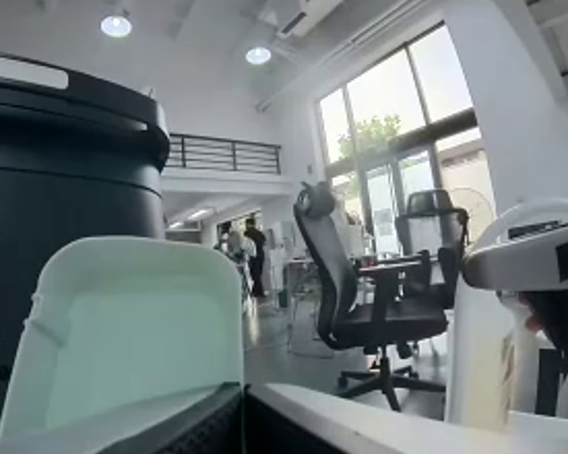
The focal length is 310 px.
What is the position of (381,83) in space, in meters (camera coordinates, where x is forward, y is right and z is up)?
(5.409, 1.817, 2.607)

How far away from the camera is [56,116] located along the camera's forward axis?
0.282 m

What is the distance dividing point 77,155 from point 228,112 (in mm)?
6467

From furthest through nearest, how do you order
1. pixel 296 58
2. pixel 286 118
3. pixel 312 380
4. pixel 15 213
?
1. pixel 286 118
2. pixel 296 58
3. pixel 312 380
4. pixel 15 213

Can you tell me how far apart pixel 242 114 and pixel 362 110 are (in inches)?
98.14

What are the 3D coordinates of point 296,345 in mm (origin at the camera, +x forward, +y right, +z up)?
(2616, 124, -1032)

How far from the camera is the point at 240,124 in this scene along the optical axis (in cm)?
647.5

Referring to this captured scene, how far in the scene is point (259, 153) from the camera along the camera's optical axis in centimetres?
675.6

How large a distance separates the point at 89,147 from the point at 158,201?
0.464 ft

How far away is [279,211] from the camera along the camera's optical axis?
6440 mm

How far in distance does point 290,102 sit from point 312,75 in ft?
3.011

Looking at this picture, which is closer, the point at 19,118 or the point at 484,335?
the point at 19,118

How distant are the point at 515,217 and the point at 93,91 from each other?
0.464 metres

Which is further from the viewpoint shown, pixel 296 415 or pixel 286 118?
pixel 286 118

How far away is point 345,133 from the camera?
238.61 inches

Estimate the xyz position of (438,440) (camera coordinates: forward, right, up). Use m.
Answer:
(0.067, 0.041, -0.053)

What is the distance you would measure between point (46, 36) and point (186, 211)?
4.252 meters

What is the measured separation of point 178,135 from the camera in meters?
5.710

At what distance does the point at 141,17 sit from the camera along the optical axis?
472.2 centimetres

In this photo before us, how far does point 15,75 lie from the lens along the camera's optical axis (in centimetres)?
21.7

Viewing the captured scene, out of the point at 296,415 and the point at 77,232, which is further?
the point at 77,232

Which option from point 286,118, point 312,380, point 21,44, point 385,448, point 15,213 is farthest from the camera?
point 286,118

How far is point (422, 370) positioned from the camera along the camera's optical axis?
76.62 inches
